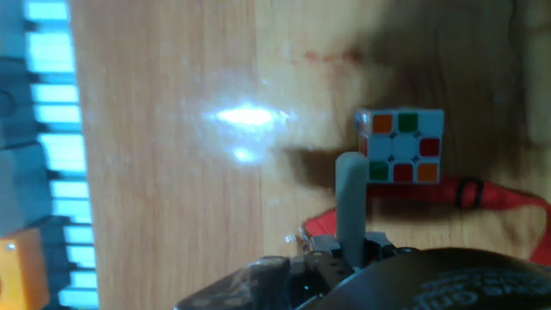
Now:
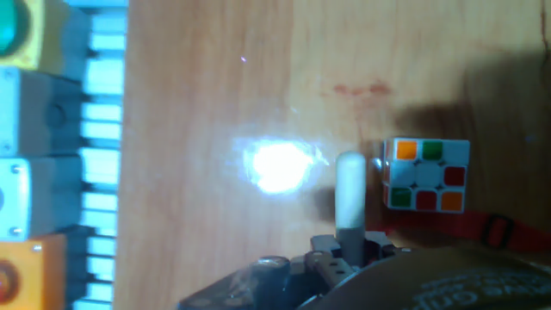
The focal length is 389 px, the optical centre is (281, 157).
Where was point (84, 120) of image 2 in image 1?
[37, 103]
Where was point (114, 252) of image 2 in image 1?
[92, 240]
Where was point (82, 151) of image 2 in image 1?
[41, 137]
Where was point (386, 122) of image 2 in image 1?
[360, 90]
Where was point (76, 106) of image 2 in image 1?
[24, 89]
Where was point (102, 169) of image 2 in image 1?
[66, 155]
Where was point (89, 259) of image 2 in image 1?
[69, 248]
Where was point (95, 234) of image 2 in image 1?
[71, 223]
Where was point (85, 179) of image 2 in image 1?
[50, 167]
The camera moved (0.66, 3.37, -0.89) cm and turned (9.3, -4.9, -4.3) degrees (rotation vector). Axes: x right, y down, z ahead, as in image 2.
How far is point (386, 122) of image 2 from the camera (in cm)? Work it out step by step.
Same point in image 1: (360, 90)
Lens distortion: small
With the camera's turn undone = (360, 90) rotated by (-9.3, 4.9, 4.3) degrees = (397, 160)
Disparity in y = 160 - 122 = 38 px
Pixels from centre = 160 - 157 = 3 px
Depth = (focal length × move down - pixels from centre × move ahead) / disparity = (389 × 3.37 - 3 × (-0.89)) / 38 = (1310.93 - (-2.67)) / 38 = 1313.6 / 38 = 34.6 cm
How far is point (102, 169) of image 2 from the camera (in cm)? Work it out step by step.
Same point in image 1: (66, 155)
Lens distortion: small
With the camera's turn undone = (66, 155) rotated by (-9.3, 4.9, 4.3) degrees = (104, 203)
Disparity in y = 203 - 169 = 34 px
Pixels from centre = 203 - 157 = 46 px
Depth = (focal length × move down - pixels from centre × move ahead) / disparity = (389 × 3.37 - 46 × (-0.89)) / 34 = (1310.93 - (-40.94)) / 34 = 1351.87 / 34 = 39.8 cm
